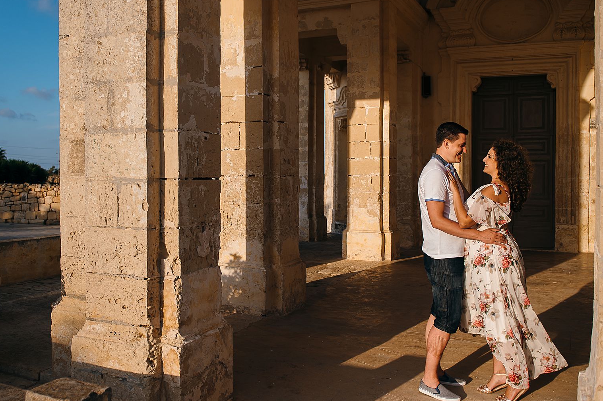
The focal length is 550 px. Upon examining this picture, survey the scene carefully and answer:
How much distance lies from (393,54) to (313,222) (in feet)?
14.0

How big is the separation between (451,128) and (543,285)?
14.1 ft

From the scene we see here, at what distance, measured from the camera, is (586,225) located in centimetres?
979

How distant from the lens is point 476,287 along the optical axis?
3330 millimetres

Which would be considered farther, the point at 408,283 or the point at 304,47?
the point at 304,47

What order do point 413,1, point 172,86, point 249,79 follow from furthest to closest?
point 413,1 → point 249,79 → point 172,86

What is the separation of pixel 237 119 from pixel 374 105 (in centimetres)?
390

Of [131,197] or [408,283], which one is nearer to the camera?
[131,197]

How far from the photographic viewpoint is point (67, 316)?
3600mm

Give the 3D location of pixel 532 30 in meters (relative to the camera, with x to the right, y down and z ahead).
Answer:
(4.11, -3.03, 10.10)

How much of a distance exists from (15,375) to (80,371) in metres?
1.22

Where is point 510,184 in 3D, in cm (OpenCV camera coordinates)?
(126, -10, 340)

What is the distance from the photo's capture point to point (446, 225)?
313cm

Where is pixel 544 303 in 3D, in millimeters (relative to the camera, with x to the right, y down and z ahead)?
(2526, 1070, 5908)

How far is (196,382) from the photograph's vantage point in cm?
294

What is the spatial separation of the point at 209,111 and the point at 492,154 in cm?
172

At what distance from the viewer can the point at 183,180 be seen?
2949mm

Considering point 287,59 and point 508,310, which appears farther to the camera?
point 287,59

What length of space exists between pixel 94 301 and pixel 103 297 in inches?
3.1

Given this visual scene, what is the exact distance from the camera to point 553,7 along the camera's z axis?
9902 mm

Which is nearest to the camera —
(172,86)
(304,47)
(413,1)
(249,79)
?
(172,86)

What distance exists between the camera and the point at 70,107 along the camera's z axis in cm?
367

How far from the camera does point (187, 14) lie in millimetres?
2975
